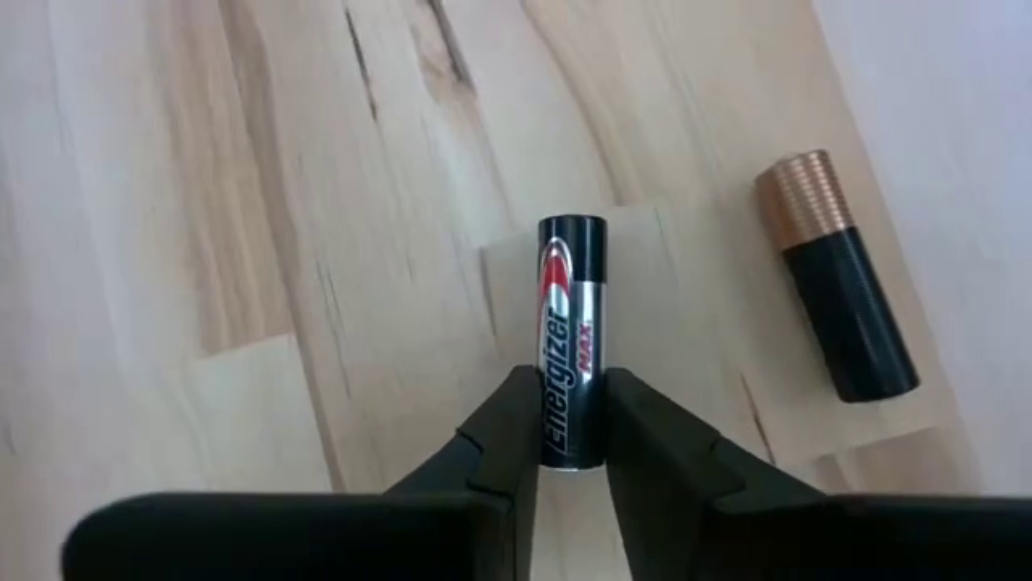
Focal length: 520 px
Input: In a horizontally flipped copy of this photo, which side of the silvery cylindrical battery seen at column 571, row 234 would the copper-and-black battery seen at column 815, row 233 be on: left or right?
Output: left
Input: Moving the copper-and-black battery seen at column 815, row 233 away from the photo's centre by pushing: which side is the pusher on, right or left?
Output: left
